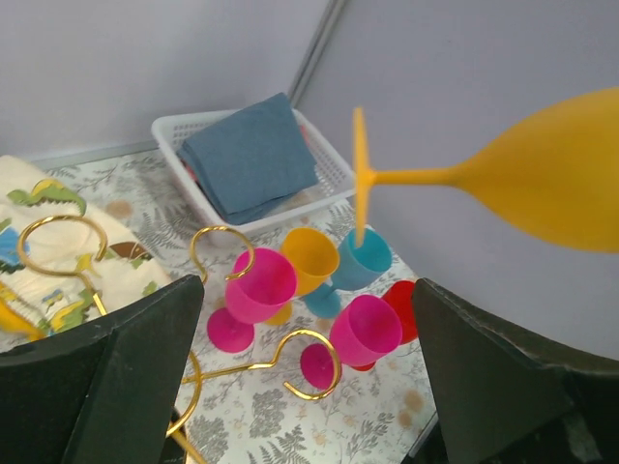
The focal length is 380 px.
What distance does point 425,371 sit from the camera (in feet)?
2.256

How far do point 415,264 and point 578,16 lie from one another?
55.1 cm

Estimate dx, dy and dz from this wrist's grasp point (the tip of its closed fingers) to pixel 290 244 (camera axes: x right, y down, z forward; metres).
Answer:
(-0.027, -0.009, 0.394)

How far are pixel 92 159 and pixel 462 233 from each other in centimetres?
73.8

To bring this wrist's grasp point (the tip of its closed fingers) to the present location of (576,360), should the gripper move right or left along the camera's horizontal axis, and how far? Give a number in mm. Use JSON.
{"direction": "right", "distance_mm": 54}

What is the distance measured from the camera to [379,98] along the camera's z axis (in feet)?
2.690

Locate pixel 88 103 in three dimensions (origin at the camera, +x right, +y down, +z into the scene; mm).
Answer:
(-364, -217, 606)

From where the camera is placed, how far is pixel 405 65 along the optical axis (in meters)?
0.757

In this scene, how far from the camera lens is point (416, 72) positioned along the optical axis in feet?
2.457

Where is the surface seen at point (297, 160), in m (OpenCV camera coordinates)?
(-0.029, -0.154, 0.762)

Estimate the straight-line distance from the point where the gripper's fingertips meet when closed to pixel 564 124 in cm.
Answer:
14.2

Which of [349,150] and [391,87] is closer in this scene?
[391,87]

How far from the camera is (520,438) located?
0.072 meters

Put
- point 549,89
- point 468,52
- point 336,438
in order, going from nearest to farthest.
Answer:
point 336,438, point 549,89, point 468,52

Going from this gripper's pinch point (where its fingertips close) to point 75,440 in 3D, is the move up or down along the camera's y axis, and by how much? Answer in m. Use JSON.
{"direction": "down", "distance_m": 0.020}

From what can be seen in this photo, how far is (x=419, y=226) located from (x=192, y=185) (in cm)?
52.2

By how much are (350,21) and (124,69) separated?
0.475m

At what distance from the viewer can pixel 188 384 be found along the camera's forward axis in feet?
1.648

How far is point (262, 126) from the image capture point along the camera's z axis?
28.38 inches

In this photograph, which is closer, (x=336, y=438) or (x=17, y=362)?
(x=17, y=362)

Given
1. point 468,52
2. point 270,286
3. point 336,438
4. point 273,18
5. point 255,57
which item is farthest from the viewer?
point 255,57

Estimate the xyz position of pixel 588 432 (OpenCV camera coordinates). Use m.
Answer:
(0.043, 0.030, 0.057)

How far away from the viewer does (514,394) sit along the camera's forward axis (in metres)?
0.074

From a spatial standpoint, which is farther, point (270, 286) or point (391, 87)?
point (391, 87)

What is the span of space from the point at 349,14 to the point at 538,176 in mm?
765

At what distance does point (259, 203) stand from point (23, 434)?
666 millimetres

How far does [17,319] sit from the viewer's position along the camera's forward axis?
0.438 meters
